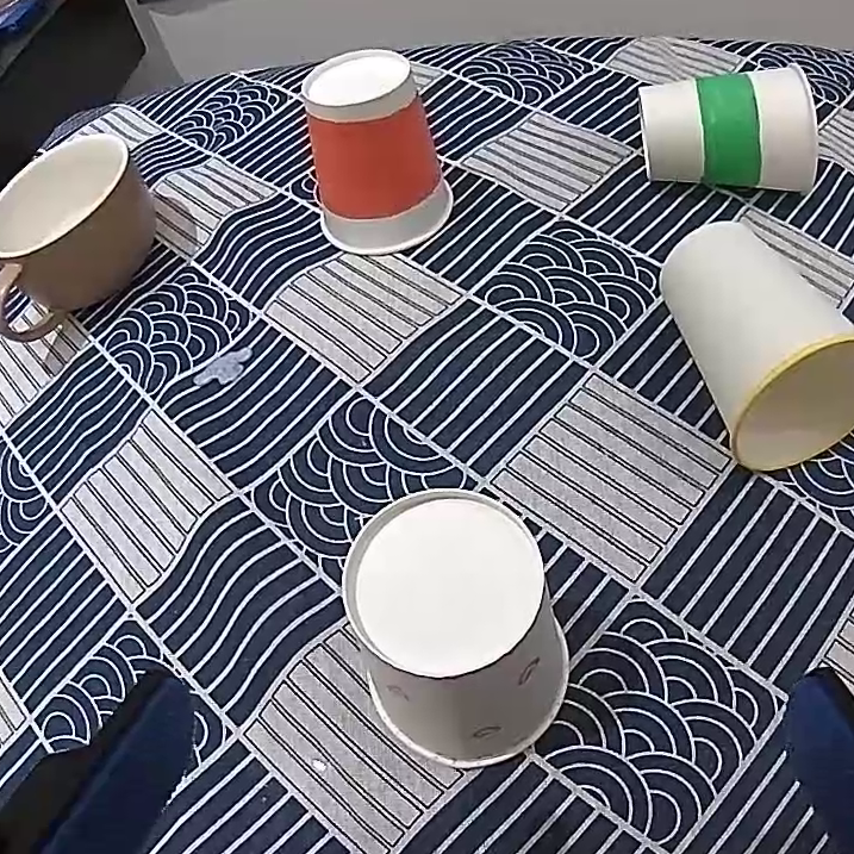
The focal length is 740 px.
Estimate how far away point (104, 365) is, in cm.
36.2
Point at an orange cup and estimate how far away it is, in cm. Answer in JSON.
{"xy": [373, 153], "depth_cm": 32.9}
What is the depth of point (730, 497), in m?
0.295
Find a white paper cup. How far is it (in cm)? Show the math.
Position in the image: (459, 630)
Opposite edges: (366, 652), (551, 604)
Span in pixels = √((551 - 366)² + (652 - 604)²) = 191 px
True span ≈ 5.0 cm
Depth = focal length × true span / span in pixels = 740 × 5.0 / 191 = 19.4 cm
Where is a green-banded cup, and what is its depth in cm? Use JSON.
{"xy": [729, 129], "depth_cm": 33.6}
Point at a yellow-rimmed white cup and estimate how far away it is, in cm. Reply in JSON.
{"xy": [774, 346], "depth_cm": 24.9}
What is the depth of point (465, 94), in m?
0.445
